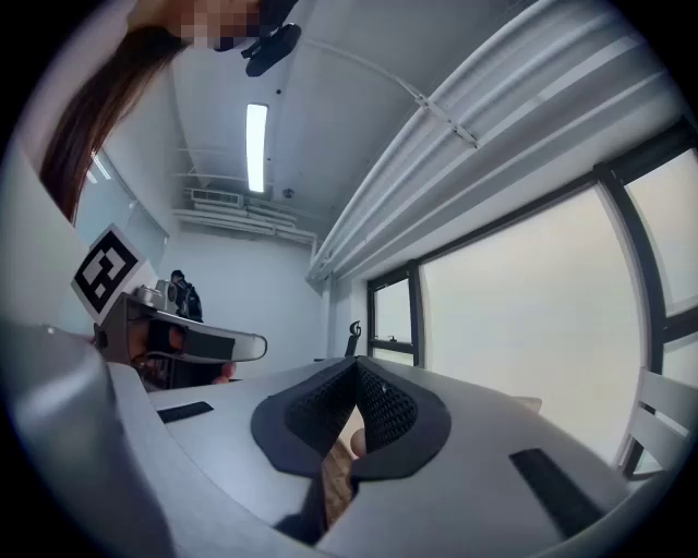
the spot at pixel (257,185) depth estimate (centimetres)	182
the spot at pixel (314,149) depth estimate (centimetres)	181
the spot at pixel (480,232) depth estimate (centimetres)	103
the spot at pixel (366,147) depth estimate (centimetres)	179
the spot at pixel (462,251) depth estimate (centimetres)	122
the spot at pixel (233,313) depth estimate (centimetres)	228
